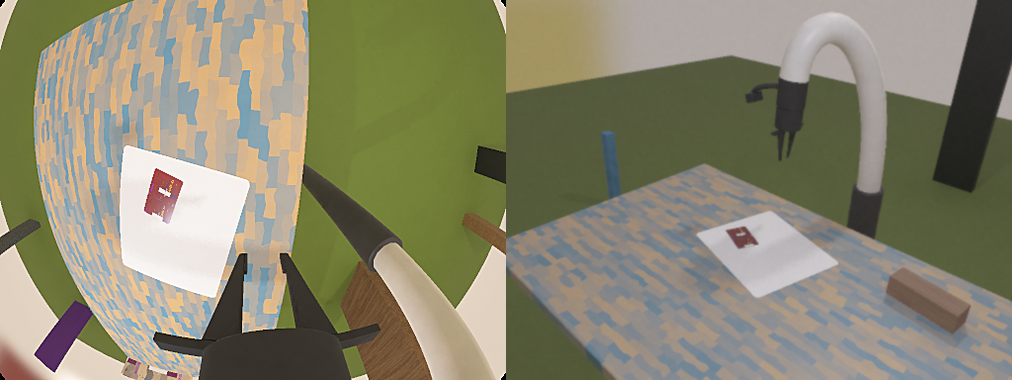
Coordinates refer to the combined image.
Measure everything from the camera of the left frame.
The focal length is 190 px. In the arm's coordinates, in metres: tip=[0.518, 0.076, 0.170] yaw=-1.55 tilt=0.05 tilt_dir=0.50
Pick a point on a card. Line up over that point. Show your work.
Card: at (162, 196)
Spot straight below the gripper: (260, 194)
Error right in the image ≈ -0.161 m
Error up in the image ≈ -0.005 m
Image right, in the arm's axes = (cos(yaw), sin(yaw)) = (cos(-1.55), sin(-1.55)) = (0.021, -1.000)
Image up, in the arm's axes = (-sin(yaw), cos(yaw)) = (1.000, 0.021)
Move = error right · image right + error up · image up = -0.161 · (0.021, -1.000) + (-0.005) · (1.000, 0.021) = (-0.008, 0.161) m
Goal = tip + move = (0.518, 0.076) + (-0.008, 0.161) = (0.510, 0.237) m
Length of the move = √((-0.008)² + 0.161²) = 0.161 m
Already lined up (within 0.02 m)? 0.161 ≥ 0.02, so no
